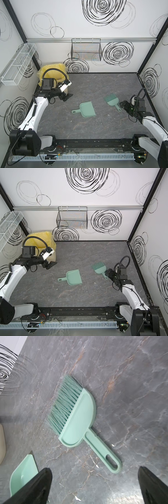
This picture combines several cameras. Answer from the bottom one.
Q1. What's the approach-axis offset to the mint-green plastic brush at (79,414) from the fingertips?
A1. ~11.5cm

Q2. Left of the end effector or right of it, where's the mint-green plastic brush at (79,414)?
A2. left

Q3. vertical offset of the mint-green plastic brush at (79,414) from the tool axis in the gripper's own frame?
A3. up by 0.3cm

